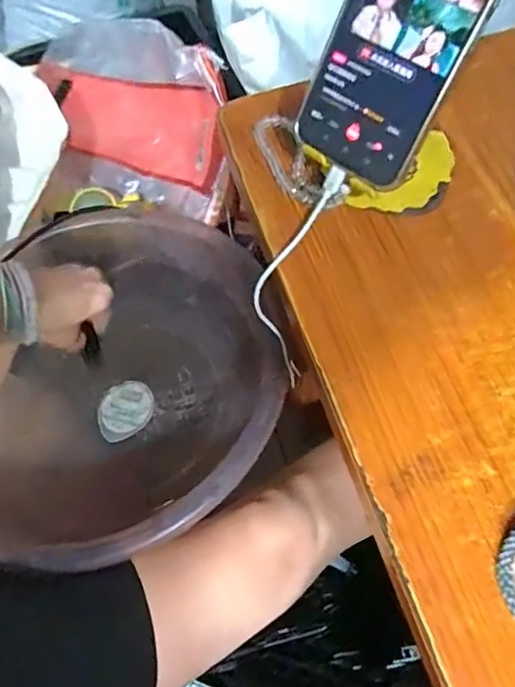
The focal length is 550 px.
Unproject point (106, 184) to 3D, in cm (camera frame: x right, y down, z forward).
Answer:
(-21.7, -22.9, 79.6)

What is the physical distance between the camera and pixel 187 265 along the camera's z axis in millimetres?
642

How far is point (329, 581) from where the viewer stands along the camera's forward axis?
62.1 cm

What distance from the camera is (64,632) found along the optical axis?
0.42 metres

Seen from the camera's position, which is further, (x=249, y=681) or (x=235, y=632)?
(x=249, y=681)

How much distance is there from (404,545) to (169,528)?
0.21 meters

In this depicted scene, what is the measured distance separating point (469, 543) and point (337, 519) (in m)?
0.23

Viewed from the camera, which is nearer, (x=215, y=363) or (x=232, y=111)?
(x=232, y=111)

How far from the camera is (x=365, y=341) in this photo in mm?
330

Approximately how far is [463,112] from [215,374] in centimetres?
35.3

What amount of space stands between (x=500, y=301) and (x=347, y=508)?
255 mm

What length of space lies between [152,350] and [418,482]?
411 millimetres

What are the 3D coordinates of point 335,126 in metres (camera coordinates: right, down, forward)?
(0.049, -0.136, 0.341)

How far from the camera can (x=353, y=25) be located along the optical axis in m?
0.32

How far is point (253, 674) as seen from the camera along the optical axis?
0.57 metres

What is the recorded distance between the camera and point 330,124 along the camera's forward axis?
342 mm

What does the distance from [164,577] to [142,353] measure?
27.8 centimetres

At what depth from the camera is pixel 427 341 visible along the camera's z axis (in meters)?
0.33

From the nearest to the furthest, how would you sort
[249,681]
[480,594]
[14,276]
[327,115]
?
[480,594] → [327,115] → [14,276] → [249,681]

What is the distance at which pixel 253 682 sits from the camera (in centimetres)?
57.1

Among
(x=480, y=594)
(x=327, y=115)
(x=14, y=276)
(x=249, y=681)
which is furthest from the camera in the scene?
(x=249, y=681)

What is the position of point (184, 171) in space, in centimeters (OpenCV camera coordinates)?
(-10.1, -23.8, 76.4)
